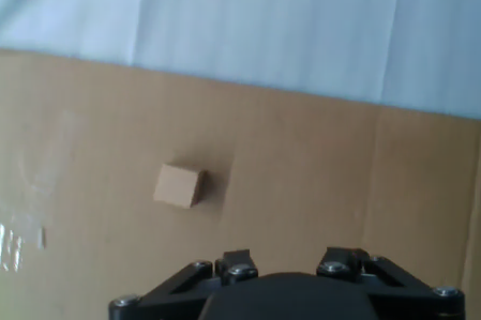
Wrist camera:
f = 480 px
> How wide is the block from the gripper's point of view, in cm?
3.3 centimeters.
